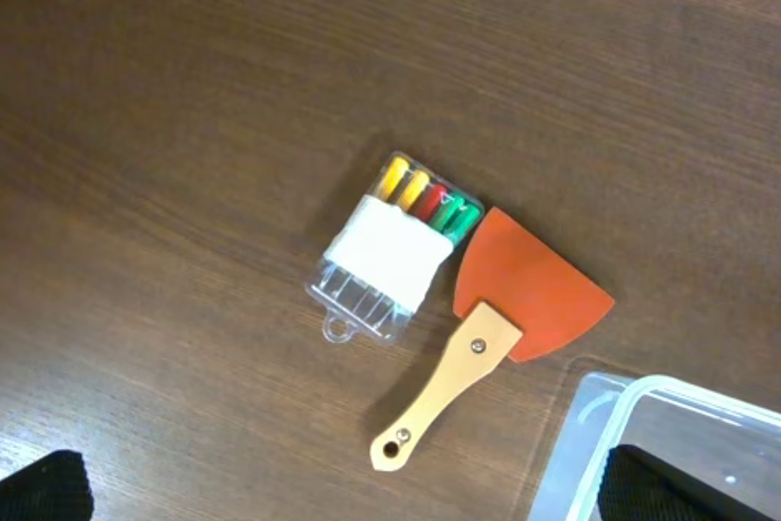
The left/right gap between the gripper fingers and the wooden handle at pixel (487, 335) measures 3.5 in right.
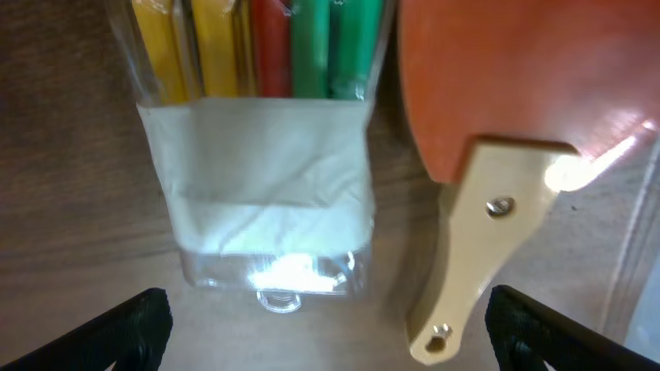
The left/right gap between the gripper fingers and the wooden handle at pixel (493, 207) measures 2.3 in right.
